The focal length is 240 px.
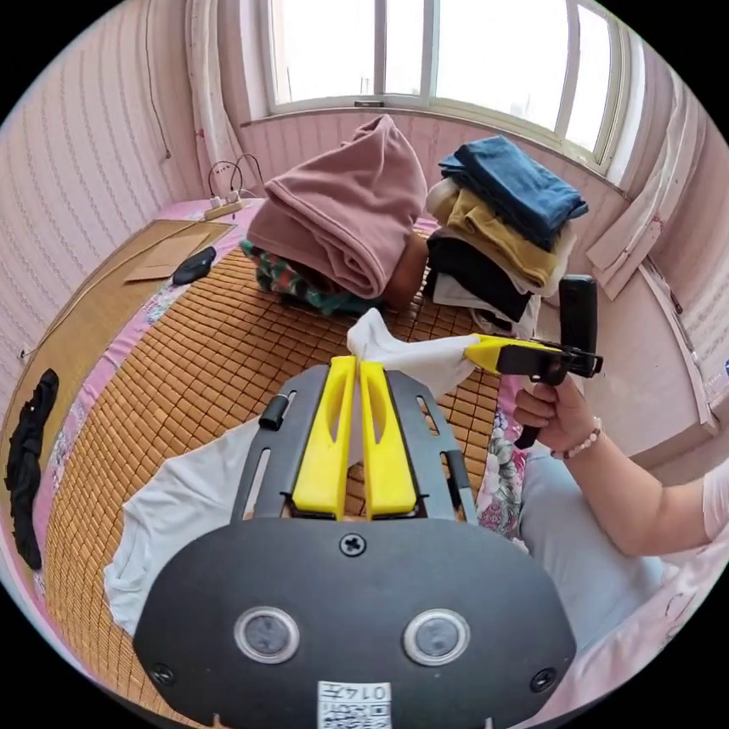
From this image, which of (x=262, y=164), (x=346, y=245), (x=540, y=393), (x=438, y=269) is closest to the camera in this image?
(x=540, y=393)

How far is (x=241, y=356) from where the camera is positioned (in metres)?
0.484

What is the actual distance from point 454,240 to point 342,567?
560 mm

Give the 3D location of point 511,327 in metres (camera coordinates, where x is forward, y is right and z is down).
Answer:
(0.488, 0.339, -0.083)

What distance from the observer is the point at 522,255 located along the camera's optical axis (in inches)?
13.74

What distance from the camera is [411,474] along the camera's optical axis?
0.071 metres

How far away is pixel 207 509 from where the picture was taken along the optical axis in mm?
319

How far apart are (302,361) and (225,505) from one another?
1.017 feet

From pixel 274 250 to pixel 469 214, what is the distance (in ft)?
1.154

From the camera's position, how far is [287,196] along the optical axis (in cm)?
29.9

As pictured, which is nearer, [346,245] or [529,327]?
[346,245]

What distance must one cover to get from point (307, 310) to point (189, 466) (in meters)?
0.420

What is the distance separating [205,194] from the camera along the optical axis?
1.282 metres

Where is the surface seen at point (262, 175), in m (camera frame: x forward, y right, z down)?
(1.317, -0.750, -1.376)

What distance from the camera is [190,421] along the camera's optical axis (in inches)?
15.87

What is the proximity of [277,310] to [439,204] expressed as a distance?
43.4 centimetres

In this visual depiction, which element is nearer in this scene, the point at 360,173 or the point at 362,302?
the point at 360,173

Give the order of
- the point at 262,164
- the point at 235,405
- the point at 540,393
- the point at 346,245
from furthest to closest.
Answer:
1. the point at 262,164
2. the point at 235,405
3. the point at 346,245
4. the point at 540,393

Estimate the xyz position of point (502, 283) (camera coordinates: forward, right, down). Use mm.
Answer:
(445, 297, -172)

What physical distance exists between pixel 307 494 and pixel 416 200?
53.6cm

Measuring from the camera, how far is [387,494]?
6.4 centimetres

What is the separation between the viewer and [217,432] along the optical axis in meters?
0.397
